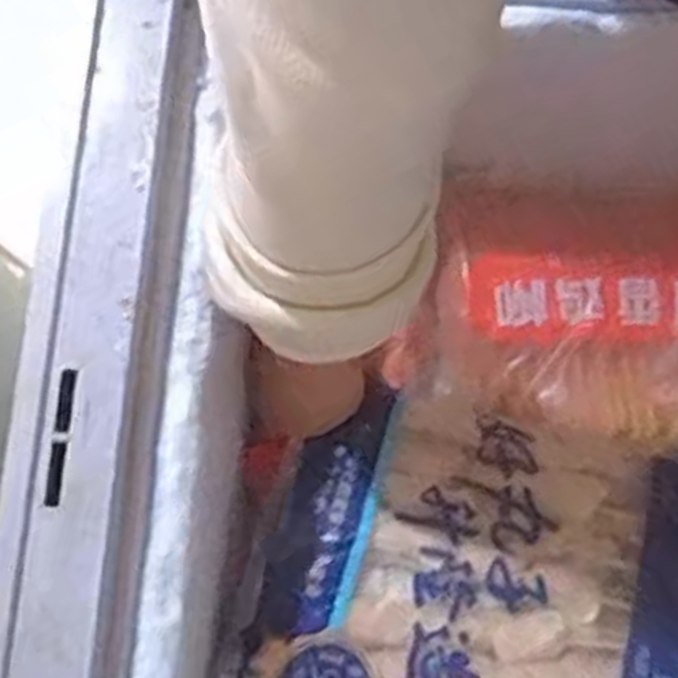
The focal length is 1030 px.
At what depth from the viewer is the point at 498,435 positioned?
0.633 metres

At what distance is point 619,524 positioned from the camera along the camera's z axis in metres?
0.620

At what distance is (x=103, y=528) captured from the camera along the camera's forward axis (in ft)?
1.529

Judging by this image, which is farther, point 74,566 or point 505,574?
point 505,574

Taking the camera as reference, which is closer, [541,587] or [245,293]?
[245,293]

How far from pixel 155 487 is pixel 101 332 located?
74 millimetres

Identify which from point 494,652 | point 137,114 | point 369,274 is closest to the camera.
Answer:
point 369,274

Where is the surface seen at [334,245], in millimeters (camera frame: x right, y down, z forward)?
(-2, -38, 418)

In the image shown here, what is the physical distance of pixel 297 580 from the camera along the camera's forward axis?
22.97 inches

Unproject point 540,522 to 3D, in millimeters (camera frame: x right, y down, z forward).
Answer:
(118, 107, 607)

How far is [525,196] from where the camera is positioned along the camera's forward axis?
0.746 metres

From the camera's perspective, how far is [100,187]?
485 millimetres

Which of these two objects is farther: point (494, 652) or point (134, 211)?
point (494, 652)

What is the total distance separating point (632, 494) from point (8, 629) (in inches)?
14.53

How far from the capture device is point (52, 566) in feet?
1.496

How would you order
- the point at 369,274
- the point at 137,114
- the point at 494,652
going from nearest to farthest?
the point at 369,274, the point at 137,114, the point at 494,652

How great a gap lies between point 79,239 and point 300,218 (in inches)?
5.21

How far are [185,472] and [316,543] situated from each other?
129 mm

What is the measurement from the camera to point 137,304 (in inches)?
18.85

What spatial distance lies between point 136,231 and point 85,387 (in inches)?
2.93

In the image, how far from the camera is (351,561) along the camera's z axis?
0.585m

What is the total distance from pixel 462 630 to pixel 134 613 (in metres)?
0.190

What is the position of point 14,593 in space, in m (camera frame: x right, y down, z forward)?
(-0.135, 0.106, 0.451)
